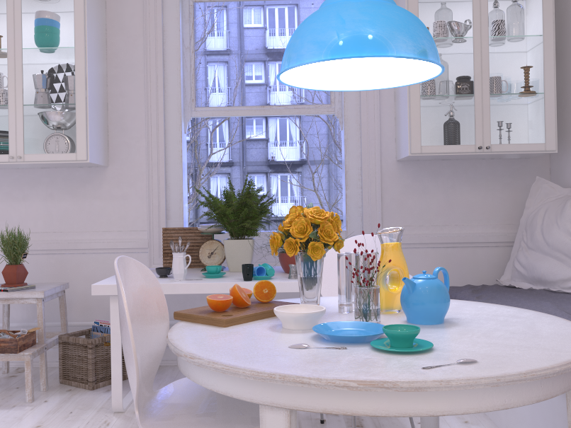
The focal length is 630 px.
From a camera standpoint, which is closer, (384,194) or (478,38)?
(478,38)

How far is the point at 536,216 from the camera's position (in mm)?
3637

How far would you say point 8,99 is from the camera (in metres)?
3.50

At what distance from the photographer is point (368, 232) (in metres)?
3.92

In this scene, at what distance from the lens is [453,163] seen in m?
3.91

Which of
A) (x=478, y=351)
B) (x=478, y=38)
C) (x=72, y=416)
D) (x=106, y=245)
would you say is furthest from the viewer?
(x=106, y=245)

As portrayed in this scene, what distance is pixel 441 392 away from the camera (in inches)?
49.3

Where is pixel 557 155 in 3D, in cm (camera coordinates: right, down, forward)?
(163, -35, 382)

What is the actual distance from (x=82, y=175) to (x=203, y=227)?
0.98 m

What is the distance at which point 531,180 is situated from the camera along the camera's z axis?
3.91 meters

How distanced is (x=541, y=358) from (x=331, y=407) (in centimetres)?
48

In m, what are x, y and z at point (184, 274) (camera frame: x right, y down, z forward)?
(-0.49, 0.30, 3.05)

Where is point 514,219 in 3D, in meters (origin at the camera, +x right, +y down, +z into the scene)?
(1.41, 0.03, 3.92)

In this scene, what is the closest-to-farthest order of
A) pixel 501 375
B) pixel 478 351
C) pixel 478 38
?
pixel 501 375, pixel 478 351, pixel 478 38

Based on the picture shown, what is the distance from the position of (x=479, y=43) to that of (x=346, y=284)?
2121 mm

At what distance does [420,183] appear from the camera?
3912 millimetres

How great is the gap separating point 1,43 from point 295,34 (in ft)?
7.26

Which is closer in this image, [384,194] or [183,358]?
[183,358]

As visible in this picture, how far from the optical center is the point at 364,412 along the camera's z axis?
125 cm

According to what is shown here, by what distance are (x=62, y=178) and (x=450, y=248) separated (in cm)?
246

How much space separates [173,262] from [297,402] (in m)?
1.85

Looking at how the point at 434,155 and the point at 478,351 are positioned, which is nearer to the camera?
the point at 478,351

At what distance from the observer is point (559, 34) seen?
374 cm
